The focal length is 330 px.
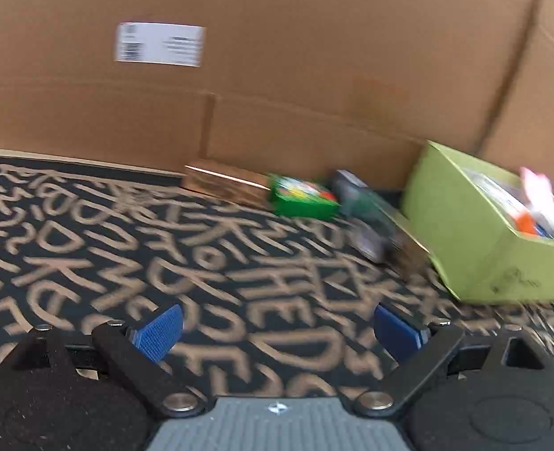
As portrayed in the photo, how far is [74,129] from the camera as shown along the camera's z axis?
29.8 cm

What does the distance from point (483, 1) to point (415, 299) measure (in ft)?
1.08

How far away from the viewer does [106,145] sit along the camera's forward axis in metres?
0.31

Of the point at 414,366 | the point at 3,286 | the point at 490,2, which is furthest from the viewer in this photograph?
the point at 490,2

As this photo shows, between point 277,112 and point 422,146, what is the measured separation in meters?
0.18

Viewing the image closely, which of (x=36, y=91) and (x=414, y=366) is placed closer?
(x=414, y=366)

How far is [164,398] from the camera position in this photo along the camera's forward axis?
6.2 centimetres

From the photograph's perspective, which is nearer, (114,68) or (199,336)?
(199,336)

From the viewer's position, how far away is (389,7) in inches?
10.15

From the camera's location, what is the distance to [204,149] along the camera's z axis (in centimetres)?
33.5

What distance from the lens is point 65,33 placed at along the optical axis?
236 millimetres

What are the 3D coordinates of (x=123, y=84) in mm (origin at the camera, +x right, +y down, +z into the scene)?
(-151, -139, 280)

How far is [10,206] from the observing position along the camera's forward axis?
0.736 feet

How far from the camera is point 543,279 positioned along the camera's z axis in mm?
264

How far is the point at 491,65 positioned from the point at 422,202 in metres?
0.19

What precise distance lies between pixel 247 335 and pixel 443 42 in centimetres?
33.8

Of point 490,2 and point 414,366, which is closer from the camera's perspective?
point 414,366

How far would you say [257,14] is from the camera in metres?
0.26

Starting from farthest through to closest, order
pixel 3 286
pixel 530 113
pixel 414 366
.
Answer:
pixel 530 113
pixel 3 286
pixel 414 366

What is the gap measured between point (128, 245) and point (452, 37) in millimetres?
373

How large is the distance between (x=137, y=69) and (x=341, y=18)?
20.1 centimetres

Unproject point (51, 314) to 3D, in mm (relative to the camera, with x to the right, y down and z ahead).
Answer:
(-141, 55, 167)

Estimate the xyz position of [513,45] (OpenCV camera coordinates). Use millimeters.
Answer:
(285, -216, 278)
